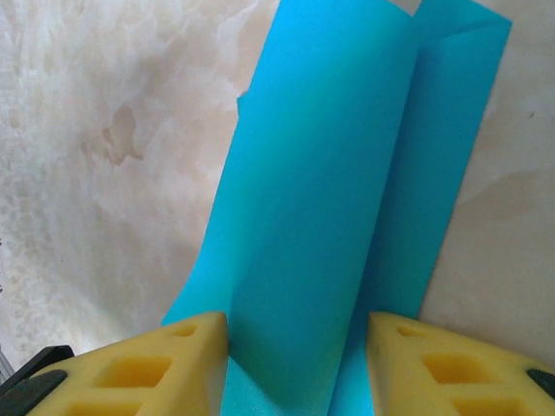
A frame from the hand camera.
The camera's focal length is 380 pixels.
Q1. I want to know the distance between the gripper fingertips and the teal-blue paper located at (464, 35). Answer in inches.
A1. ~2.9 inches

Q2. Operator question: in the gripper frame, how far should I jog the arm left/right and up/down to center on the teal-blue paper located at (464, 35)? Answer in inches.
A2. right 1.3 inches, up 2.6 inches

